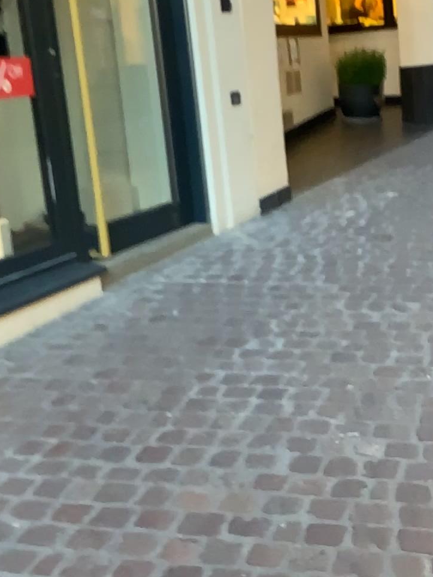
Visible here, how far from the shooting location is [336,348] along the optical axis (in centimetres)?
337

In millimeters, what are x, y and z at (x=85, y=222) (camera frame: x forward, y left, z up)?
(4294, 580, 293)

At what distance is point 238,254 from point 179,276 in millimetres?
365

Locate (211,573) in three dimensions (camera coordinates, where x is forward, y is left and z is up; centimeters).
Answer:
(220, 1, -63)

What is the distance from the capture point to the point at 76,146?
4.17m

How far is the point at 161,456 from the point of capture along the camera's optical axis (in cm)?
276

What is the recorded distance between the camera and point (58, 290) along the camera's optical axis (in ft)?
13.1

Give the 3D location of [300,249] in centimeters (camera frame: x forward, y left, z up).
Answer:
(455, -40, 18)

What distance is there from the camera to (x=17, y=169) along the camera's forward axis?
4.33 m

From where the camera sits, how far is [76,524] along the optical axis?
2.46 meters

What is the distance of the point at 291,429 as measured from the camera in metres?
2.82

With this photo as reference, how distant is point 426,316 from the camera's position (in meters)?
3.57

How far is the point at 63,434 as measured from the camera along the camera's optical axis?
2.98 m
